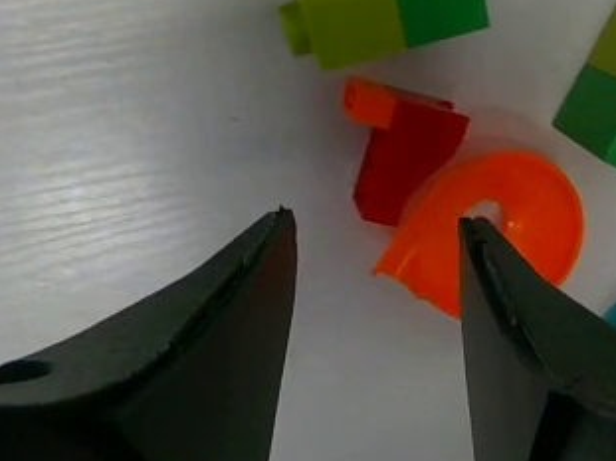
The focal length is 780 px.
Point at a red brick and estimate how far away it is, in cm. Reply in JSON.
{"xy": [405, 155], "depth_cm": 19.0}
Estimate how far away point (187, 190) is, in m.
0.196
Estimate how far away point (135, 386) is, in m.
0.069
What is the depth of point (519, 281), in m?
0.107
